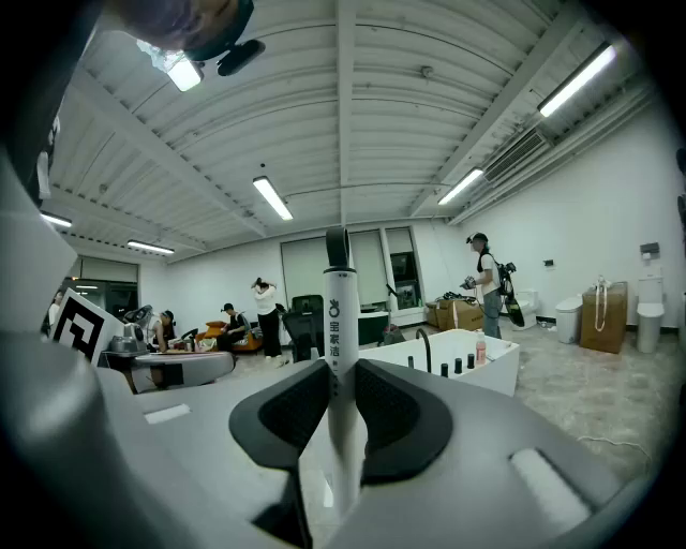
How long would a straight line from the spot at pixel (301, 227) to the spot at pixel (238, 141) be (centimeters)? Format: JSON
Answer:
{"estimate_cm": 234.6}
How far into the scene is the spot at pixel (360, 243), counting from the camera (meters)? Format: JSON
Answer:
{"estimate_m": 3.890}
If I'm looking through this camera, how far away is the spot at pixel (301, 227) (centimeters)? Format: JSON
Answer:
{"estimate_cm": 354.3}
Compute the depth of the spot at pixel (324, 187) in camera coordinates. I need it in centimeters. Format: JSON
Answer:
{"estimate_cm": 243.2}
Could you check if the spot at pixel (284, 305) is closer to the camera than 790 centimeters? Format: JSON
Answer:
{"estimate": true}
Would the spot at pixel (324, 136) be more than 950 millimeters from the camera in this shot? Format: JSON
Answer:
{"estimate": true}
